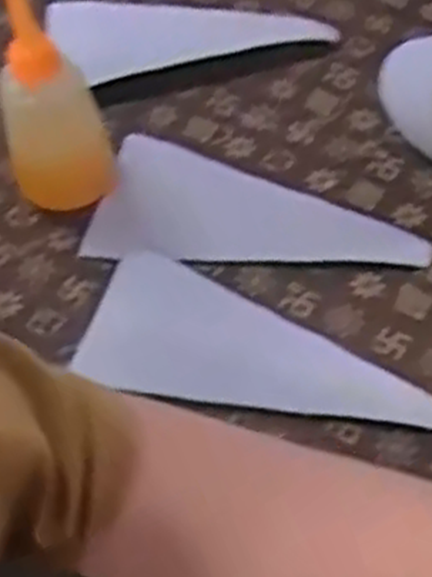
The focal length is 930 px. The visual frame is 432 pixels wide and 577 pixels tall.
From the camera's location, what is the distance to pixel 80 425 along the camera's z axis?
327 millimetres

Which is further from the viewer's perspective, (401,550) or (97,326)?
(97,326)

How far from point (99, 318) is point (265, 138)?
188mm

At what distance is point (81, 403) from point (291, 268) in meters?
0.31

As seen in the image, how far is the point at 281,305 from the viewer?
615 mm

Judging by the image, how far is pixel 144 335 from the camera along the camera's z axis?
1.966ft

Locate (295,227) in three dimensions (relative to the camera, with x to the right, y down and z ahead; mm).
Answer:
(53, -40, 621)

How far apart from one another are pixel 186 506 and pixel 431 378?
269 millimetres

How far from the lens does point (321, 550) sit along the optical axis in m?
0.39

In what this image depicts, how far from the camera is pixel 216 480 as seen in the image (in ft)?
1.21

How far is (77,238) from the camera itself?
0.64 m

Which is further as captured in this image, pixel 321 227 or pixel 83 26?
pixel 83 26

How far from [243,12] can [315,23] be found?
5.8cm

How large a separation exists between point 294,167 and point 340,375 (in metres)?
0.18

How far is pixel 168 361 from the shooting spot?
586mm

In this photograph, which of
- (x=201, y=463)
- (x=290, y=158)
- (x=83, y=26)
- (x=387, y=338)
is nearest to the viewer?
(x=201, y=463)

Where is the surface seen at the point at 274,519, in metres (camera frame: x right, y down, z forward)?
(0.024, 0.095, 0.379)

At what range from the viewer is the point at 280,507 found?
0.38 meters

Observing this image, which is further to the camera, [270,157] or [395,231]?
[270,157]

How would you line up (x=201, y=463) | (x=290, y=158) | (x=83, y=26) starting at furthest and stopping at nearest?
1. (x=83, y=26)
2. (x=290, y=158)
3. (x=201, y=463)

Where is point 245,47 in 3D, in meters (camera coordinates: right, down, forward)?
(0.023, -0.183, 0.720)

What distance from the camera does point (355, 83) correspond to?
708 mm

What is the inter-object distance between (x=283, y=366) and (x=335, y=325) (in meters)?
0.05
